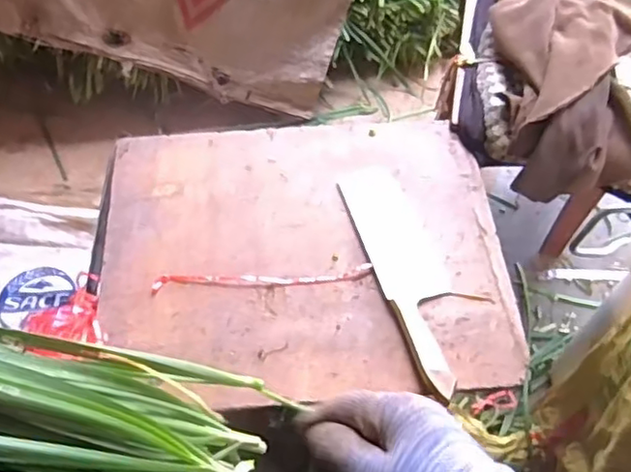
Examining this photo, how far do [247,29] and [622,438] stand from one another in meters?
0.815

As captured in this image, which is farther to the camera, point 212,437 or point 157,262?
point 157,262

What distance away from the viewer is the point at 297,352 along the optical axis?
0.636 metres

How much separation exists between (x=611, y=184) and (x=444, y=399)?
52.3 centimetres

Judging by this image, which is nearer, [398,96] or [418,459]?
[418,459]

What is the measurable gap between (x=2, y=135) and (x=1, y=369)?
3.100 ft

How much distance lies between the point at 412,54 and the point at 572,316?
562mm

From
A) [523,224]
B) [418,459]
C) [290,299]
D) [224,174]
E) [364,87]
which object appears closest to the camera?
[418,459]

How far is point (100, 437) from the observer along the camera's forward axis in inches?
12.04

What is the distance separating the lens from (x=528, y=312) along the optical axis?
0.953 metres

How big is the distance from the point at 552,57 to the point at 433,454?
0.575m

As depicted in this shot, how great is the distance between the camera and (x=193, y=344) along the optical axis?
64.2 centimetres

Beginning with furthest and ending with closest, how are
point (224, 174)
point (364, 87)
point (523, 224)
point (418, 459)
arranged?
point (364, 87)
point (523, 224)
point (224, 174)
point (418, 459)

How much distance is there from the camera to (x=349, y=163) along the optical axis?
75.8 cm

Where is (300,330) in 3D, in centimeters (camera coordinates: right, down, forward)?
(-1.6, 9.8, 64.8)

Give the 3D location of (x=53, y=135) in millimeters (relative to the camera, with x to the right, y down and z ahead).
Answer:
(-459, -176, 1091)

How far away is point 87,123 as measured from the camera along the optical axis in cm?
108.8

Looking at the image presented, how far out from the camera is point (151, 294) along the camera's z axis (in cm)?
67.2

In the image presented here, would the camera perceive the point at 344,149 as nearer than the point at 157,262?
No

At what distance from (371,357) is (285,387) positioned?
3.60 inches

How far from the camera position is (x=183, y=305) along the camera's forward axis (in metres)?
0.666

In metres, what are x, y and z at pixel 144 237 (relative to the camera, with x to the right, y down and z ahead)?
(-0.194, 0.002, 0.707)

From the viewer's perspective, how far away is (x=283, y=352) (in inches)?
24.99
